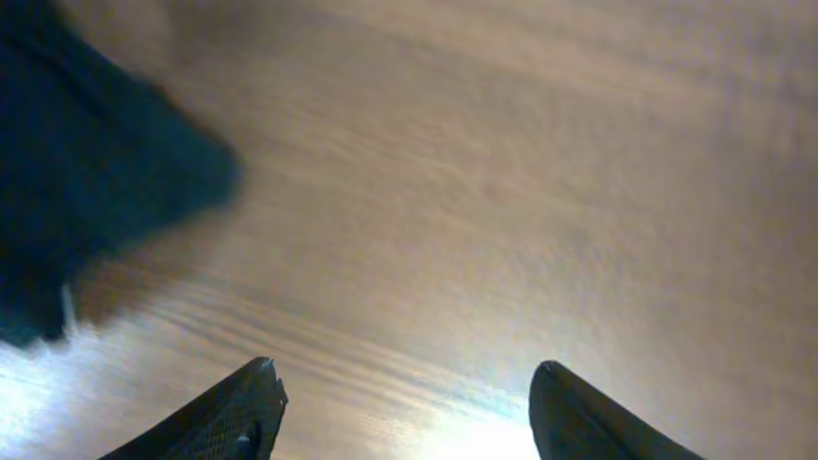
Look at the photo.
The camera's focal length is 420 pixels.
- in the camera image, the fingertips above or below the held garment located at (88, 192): below
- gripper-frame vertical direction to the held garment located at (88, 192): down
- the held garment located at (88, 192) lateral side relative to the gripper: left
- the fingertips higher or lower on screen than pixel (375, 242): lower
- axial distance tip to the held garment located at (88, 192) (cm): 22.3
